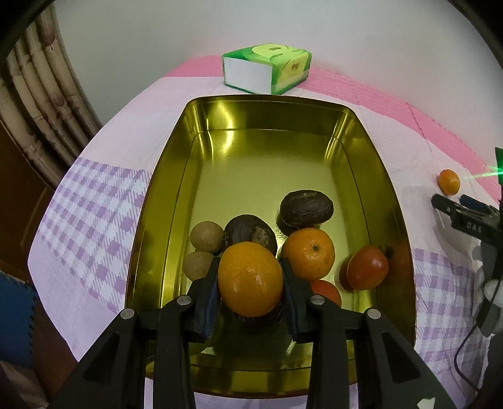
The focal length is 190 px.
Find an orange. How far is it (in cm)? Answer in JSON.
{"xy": [250, 274], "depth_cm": 8.6}
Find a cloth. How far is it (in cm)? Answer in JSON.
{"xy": [118, 156], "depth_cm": 19.9}
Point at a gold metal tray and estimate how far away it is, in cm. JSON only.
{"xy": [234, 154], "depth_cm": 19.0}
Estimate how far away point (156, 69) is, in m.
0.42
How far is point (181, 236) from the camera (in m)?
0.15
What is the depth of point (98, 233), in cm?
15.0
